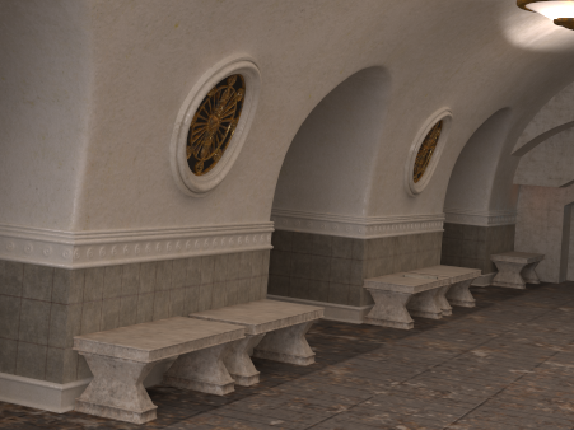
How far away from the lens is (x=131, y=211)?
830cm

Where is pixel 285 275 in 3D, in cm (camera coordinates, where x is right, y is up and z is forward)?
(-2, -71, 1356)

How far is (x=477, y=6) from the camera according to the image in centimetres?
1189

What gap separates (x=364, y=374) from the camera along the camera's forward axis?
10086mm

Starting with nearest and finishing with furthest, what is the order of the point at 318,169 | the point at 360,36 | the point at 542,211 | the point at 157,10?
the point at 157,10, the point at 360,36, the point at 318,169, the point at 542,211

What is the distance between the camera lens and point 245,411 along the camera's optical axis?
824cm

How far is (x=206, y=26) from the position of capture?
8130 mm

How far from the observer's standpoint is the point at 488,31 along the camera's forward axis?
13004mm

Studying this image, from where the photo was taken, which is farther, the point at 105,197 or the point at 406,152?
the point at 406,152

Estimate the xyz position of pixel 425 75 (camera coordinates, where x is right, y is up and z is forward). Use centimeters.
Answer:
(158, 159, 1290)

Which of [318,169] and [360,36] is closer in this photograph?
[360,36]

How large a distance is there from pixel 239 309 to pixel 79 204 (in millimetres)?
2534

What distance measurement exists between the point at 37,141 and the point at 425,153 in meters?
7.74

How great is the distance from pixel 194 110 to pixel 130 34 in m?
1.26

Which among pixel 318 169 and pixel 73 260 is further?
pixel 318 169

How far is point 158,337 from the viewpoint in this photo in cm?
801

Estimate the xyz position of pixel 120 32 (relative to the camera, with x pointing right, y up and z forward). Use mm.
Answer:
(-1088, 1191, 7257)

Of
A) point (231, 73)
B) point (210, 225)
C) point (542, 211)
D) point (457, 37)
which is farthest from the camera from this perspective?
point (542, 211)

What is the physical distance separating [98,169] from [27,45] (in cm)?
101

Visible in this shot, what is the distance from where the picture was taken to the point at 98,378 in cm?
777

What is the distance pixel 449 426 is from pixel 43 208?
331cm

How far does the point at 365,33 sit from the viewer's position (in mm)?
10565

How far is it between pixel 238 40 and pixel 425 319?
6.31 metres
